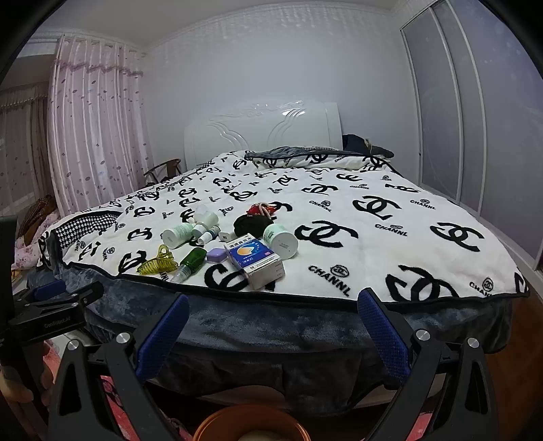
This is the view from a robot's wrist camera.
box position in the image - (256, 260)
camera depth of the spot at (141, 252) - 43cm
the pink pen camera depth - not in the image
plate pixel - no plate in view
